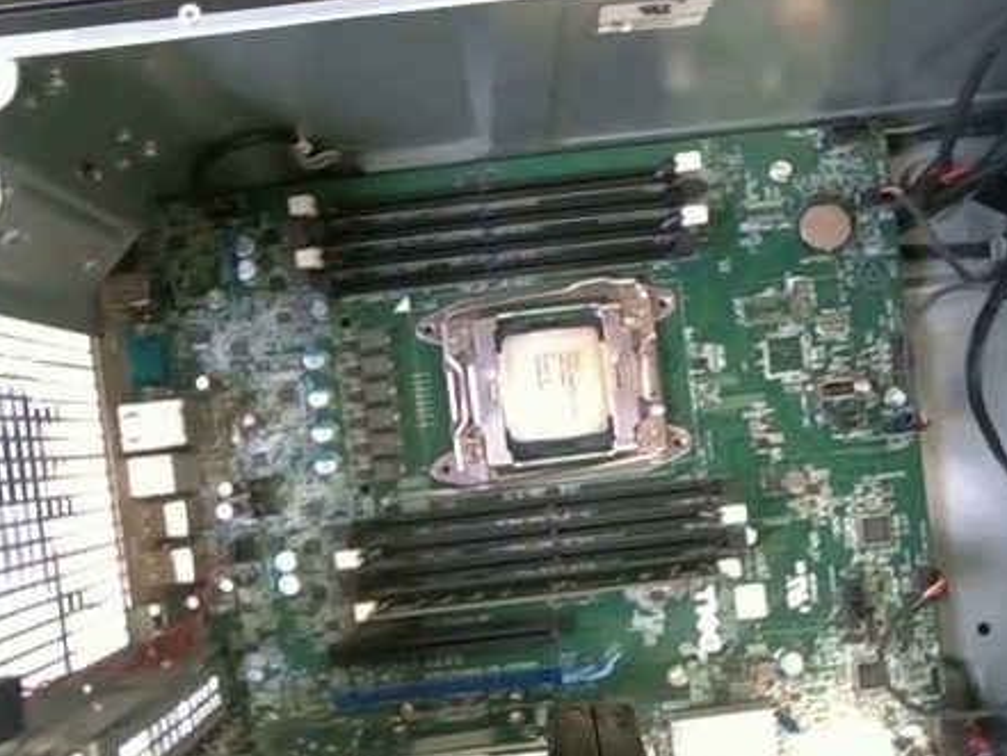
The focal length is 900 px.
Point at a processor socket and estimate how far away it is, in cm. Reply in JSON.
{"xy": [553, 375], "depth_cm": 34.8}
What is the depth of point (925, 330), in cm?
36.2
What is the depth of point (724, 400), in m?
0.356
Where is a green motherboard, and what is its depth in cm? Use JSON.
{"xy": [562, 421], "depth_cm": 34.9}
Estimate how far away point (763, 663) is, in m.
0.356
